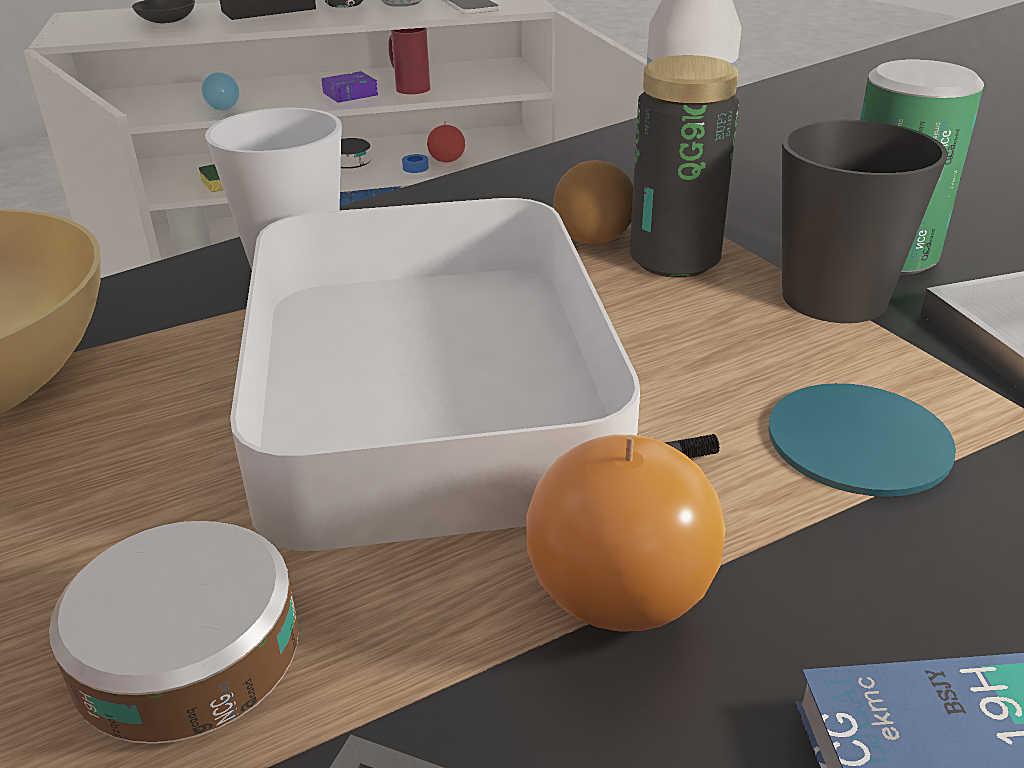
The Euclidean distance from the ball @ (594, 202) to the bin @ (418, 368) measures 18.1 centimetres.
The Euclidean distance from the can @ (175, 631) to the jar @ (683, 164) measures 39.4 centimetres.
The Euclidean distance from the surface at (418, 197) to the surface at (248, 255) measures 16.2 centimetres.
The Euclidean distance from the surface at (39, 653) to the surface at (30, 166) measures 324.5 centimetres.
